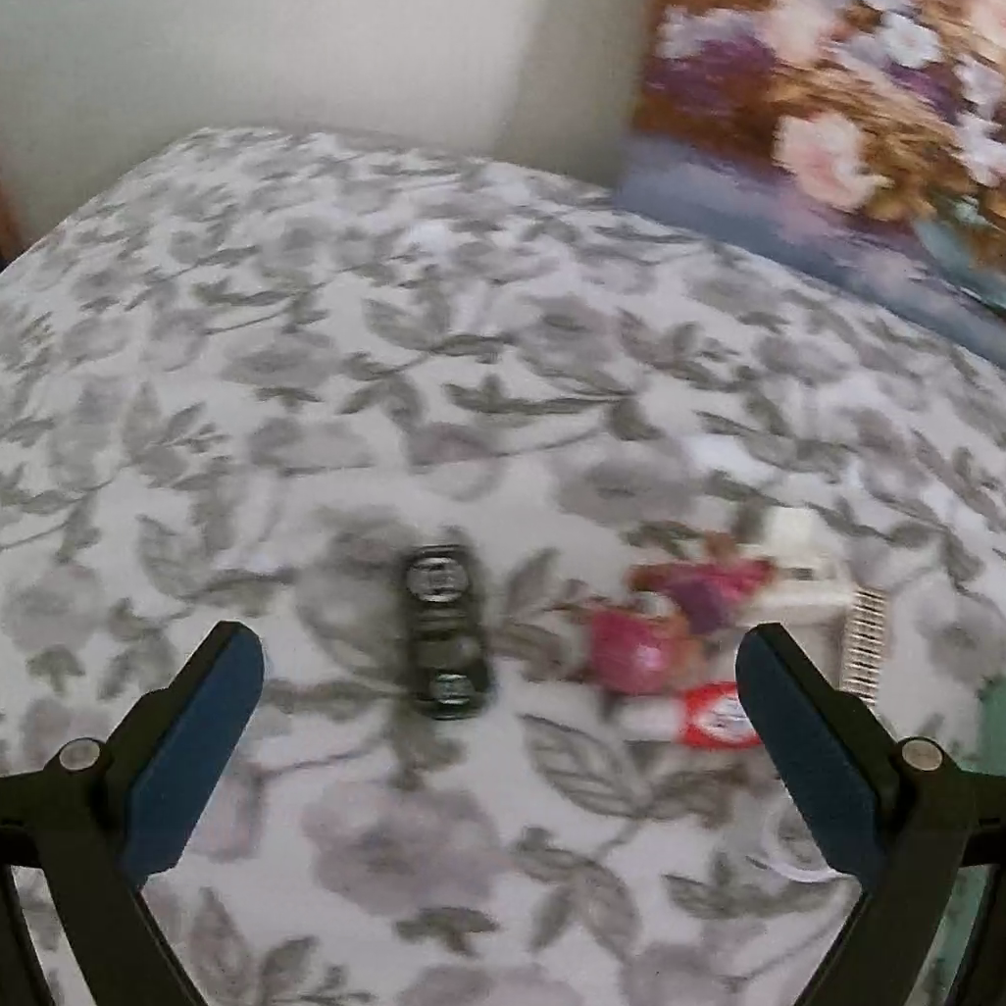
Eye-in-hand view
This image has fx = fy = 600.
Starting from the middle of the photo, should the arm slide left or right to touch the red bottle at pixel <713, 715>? Right.
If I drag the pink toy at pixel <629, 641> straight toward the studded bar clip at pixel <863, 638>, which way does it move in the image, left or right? Right.
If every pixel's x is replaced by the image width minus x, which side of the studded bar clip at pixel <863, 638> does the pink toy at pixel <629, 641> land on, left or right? Right.
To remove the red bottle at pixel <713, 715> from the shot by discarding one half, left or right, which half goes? Right.
